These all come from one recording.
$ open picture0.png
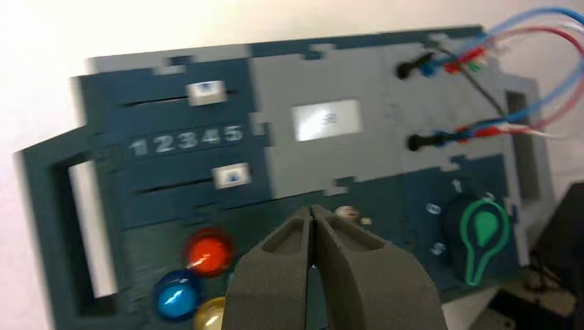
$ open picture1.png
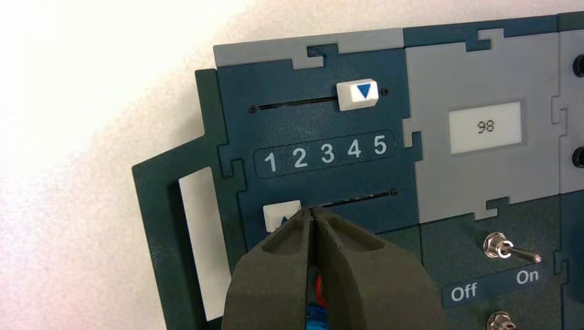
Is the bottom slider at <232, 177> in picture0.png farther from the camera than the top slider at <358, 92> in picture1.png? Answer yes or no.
yes
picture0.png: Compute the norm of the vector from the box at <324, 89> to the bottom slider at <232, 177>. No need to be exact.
90 mm
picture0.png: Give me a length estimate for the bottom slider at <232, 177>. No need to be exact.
23 mm
